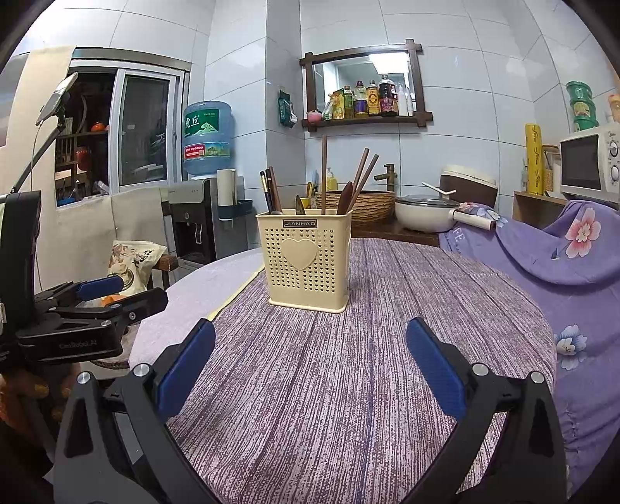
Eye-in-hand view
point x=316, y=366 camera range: 25.2 cm
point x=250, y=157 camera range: 114.5 cm
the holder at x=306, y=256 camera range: 35.4 cm
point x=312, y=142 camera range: 138.8 cm
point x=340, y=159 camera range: 134.2 cm
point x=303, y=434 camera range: 16.2 cm
